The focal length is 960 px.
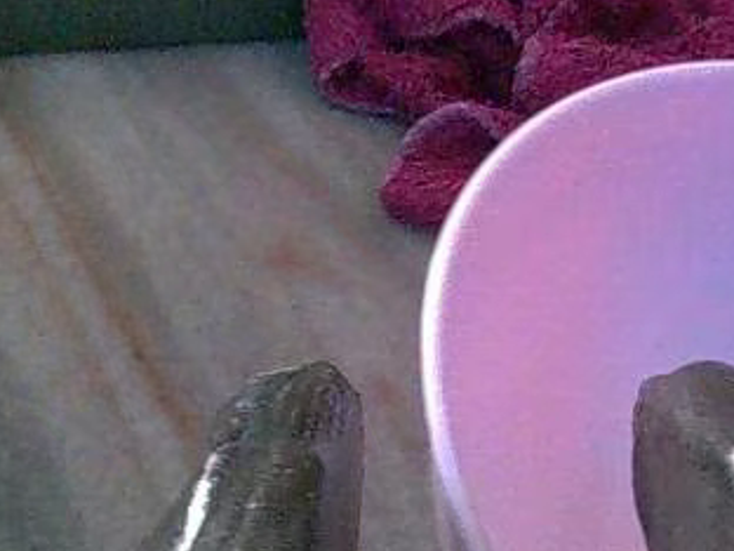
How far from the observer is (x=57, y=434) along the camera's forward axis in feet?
0.502

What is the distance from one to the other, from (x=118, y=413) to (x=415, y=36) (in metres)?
0.117

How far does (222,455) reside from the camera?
7.7cm

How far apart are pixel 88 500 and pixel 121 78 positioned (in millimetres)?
115

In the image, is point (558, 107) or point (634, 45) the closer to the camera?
point (558, 107)

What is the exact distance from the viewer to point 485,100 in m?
0.224

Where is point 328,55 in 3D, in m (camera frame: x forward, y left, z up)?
(0.228, 0.008, 0.051)

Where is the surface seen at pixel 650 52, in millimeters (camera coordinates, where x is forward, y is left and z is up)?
(205, -62, 48)

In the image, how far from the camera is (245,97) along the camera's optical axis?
228 mm

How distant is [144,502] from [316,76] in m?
0.118

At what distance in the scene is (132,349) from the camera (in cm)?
16.7

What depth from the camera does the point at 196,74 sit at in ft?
0.763

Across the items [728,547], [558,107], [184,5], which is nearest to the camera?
[728,547]

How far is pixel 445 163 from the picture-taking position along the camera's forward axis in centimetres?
20.3

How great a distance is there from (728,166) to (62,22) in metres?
0.152

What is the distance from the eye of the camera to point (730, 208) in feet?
0.528

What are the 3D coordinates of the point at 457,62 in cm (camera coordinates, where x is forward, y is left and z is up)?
(22.5, -2.1, 4.9)

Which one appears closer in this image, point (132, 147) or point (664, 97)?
point (664, 97)

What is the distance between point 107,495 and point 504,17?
0.138 metres

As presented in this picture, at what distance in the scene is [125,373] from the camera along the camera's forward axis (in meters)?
0.163

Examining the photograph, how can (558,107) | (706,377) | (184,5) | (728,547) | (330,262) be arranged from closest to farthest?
(728,547), (706,377), (558,107), (330,262), (184,5)

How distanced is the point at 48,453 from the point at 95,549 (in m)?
0.019

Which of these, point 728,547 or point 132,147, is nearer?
point 728,547
